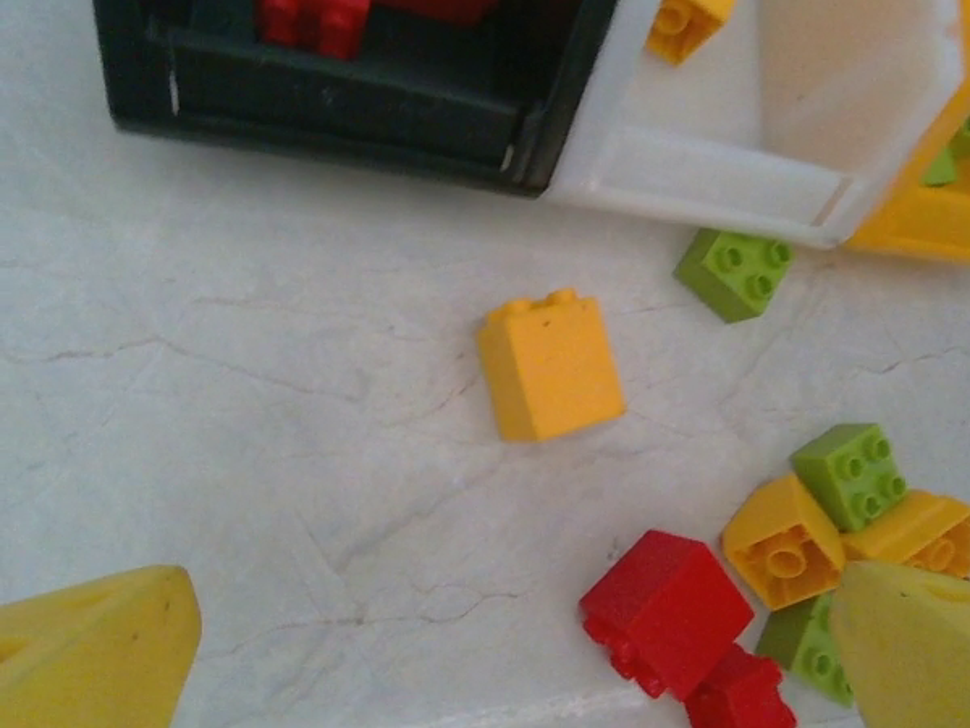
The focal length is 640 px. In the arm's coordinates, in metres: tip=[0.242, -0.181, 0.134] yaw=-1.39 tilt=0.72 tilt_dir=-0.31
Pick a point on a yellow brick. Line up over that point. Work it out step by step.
Yellow brick: pixel (547, 363)
Spot straight below the gripper: (371, 528)
Error right in the picture ≈ 0.045 m
Error up in the picture ≈ 0.050 m
Picture right, in the arm's axes = (cos(yaw), sin(yaw)) = (cos(-1.39), sin(-1.39)) = (0.180, -0.984)
Picture up, in the arm's axes = (-sin(yaw), cos(yaw)) = (0.984, 0.180)
Move = error right × picture right + error up × picture up = 0.045 × (0.180, -0.984) + 0.050 × (0.984, 0.180) = (0.057, -0.035) m
Target = tip + move = (0.242, -0.181) + (0.057, -0.035) = (0.299, -0.216) m
Length of the move = √(0.057² + (-0.035)²) = 0.067 m
Lined up already (within 0.02 m)? 0.067 ≥ 0.02, so no
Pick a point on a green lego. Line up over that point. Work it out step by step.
Green lego: pixel (734, 270)
Spot straight below the gripper: (371, 528)
Error right in the picture ≈ 0.124 m
Error up in the picture ≈ 0.088 m
Picture right, in the arm's axes = (cos(yaw), sin(yaw)) = (cos(-1.39), sin(-1.39)) = (0.180, -0.984)
Picture up, in the arm's axes = (-sin(yaw), cos(yaw)) = (0.984, 0.180)
Move = error right × picture right + error up × picture up = 0.124 × (0.180, -0.984) + 0.088 × (0.984, 0.180) = (0.109, -0.106) m
Target = tip + move = (0.242, -0.181) + (0.109, -0.106) = (0.351, -0.287) m
Length of the move = √(0.109² + (-0.106)²) = 0.152 m
Lined up already (within 0.02 m)? 0.152 ≥ 0.02, so no
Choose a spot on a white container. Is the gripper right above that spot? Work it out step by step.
White container: pixel (781, 133)
Spot straight below the gripper: (371, 528)
Error right in the picture ≈ 0.157 m
Error up in the picture ≈ 0.151 m
Picture right, in the arm's axes = (cos(yaw), sin(yaw)) = (cos(-1.39), sin(-1.39)) = (0.180, -0.984)
Picture up, in the arm's axes = (-sin(yaw), cos(yaw)) = (0.984, 0.180)
Move = error right × picture right + error up × picture up = 0.157 × (0.180, -0.984) + 0.151 × (0.984, 0.180) = (0.177, -0.127) m
Target = tip + move = (0.242, -0.181) + (0.177, -0.127) = (0.419, -0.308) m
Length of the move = √(0.177² + (-0.127)²) = 0.218 m
Lined up (within 0.02 m)? 0.218 ≥ 0.02, so no
